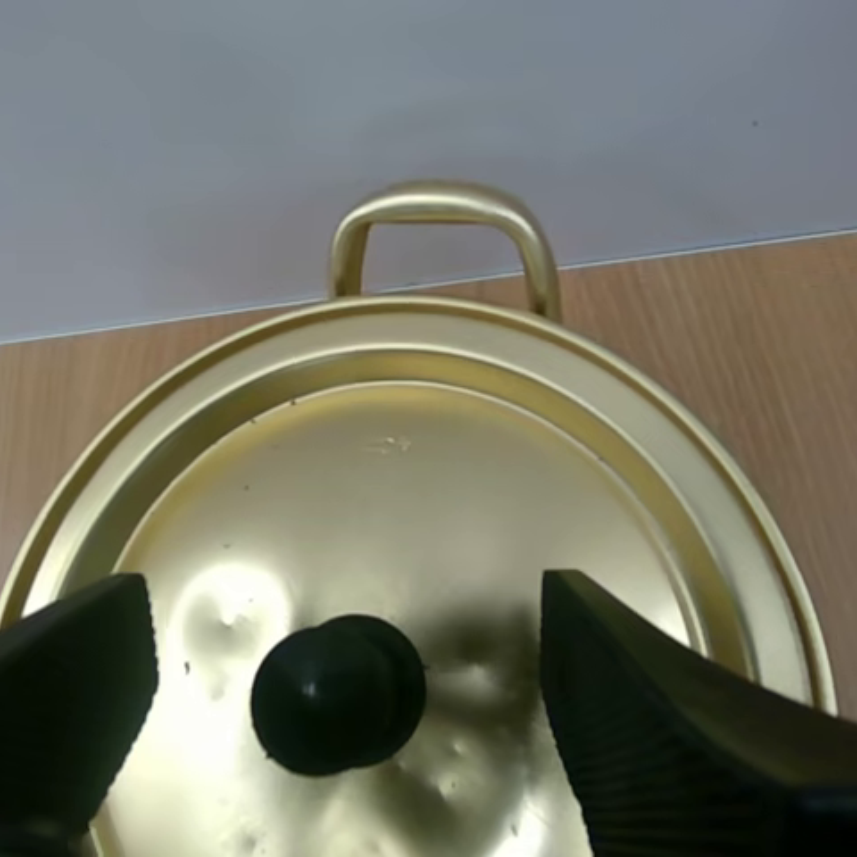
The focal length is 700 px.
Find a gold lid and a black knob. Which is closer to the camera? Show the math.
Gold lid: at (427, 472), depth ≈ 15.2 cm
Black knob: at (340, 693), depth ≈ 11.3 cm
Comparison: 11.3 < 15.2
Closer: black knob
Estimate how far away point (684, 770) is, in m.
0.066
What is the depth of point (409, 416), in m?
0.157
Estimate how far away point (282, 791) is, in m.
0.134
